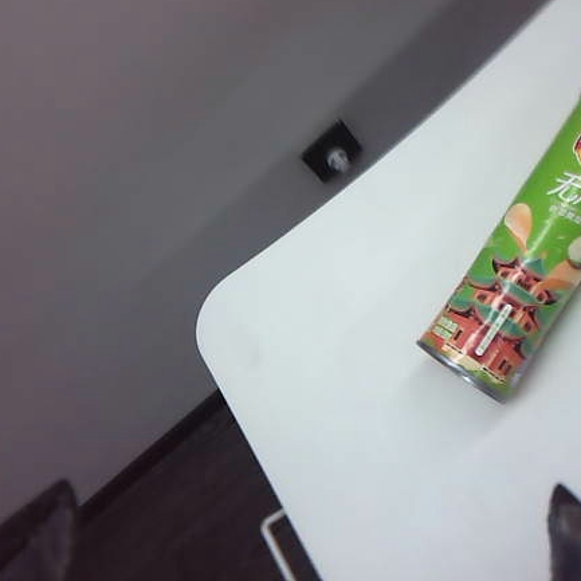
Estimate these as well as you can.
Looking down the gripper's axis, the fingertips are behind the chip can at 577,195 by 278mm.
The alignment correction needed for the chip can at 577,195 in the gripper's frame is 134mm right and 65mm down.
